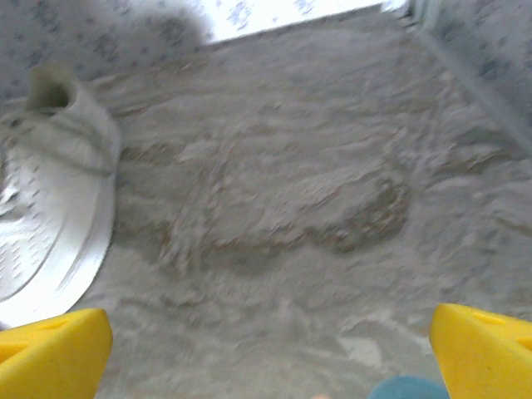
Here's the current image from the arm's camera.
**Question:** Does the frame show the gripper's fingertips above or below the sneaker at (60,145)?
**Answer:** Below

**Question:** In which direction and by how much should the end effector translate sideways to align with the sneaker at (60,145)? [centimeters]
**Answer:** Left 21.7 cm

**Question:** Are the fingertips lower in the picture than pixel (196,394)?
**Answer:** No

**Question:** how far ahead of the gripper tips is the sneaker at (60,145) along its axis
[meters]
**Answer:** 0.261 m

